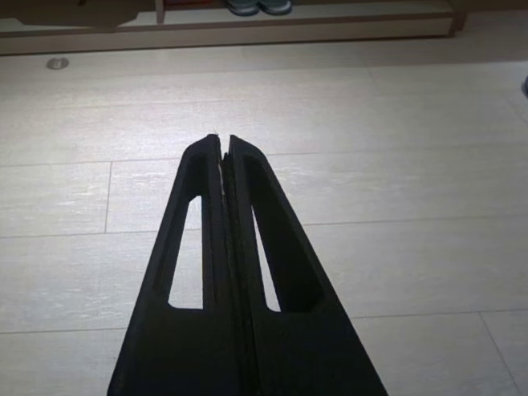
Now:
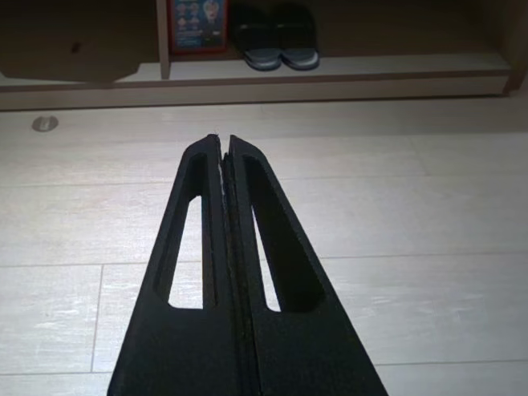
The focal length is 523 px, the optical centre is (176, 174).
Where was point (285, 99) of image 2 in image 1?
[263, 40]
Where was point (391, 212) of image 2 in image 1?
[350, 122]
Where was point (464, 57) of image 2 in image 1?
[415, 3]
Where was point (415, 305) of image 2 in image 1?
[365, 184]
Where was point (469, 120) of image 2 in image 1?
[419, 55]
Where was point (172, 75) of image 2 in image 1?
[166, 20]
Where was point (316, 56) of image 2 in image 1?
[289, 3]
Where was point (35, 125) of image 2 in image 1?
[49, 64]
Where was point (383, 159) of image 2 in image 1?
[345, 84]
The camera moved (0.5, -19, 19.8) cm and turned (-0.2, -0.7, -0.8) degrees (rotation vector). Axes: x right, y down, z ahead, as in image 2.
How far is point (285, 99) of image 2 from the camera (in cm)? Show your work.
In image 1: (263, 40)
Lens distortion: small
Corrected for the turn = (263, 40) rotated by (0.2, 0.7, 0.8) degrees = (272, 39)
Parallax in y = 39 - 99 = -60 px
Pixels from centre = 39 - 174 = -135 px
Depth = (focal length * move down - pixels from centre * move ahead) / parallax = (523 * (-19) - (-135) * 19.8) / (-60) = (-9937 - (-2673)) / (-60) = -7264 / (-60) = 121.1 cm
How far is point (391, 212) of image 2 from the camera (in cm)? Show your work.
In image 1: (350, 122)
Lens distortion: small
Corrected for the turn = (350, 122) rotated by (0.2, 0.7, 0.8) degrees = (358, 122)
Parallax in y = 122 - 212 = -90 px
Pixels from centre = 122 - 174 = -52 px
Depth = (focal length * move down - pixels from centre * move ahead) / parallax = (523 * (-19) - (-52) * 19.8) / (-90) = (-9937 - (-1029.6)) / (-90) = -8907.4 / (-90) = 99.0 cm
